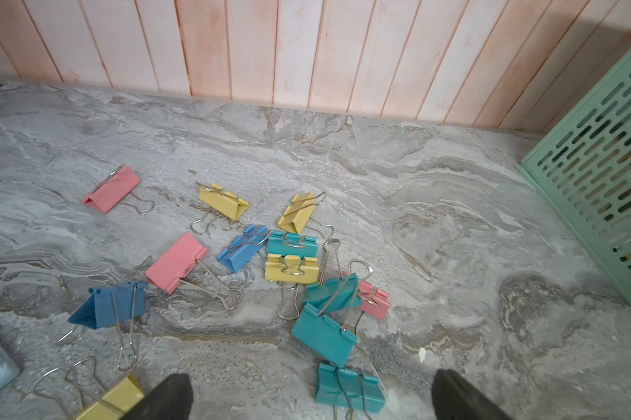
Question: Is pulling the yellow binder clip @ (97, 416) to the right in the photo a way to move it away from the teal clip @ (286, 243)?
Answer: no

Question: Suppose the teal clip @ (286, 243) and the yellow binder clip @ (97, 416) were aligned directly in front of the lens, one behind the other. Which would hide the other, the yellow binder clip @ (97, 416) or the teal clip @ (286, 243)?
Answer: the yellow binder clip

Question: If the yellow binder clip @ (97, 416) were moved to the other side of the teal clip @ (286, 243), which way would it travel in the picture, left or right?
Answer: right

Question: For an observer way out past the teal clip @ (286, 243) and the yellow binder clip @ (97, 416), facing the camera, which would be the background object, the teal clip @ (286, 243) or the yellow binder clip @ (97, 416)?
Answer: the yellow binder clip

